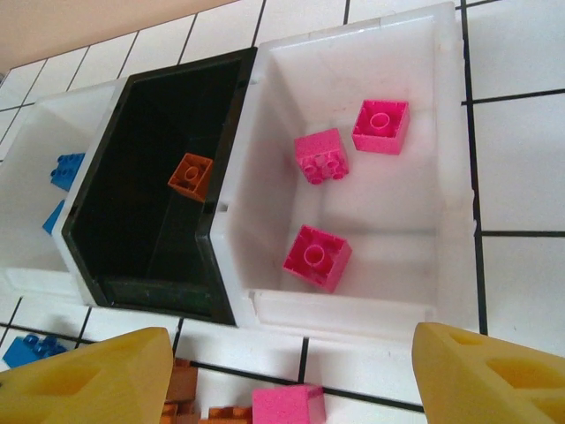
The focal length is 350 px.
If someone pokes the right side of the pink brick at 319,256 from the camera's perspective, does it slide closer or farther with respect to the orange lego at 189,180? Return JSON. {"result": "closer"}
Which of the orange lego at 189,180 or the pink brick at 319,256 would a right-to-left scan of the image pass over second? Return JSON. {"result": "the orange lego"}
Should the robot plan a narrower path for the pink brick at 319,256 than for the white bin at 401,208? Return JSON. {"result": "yes"}
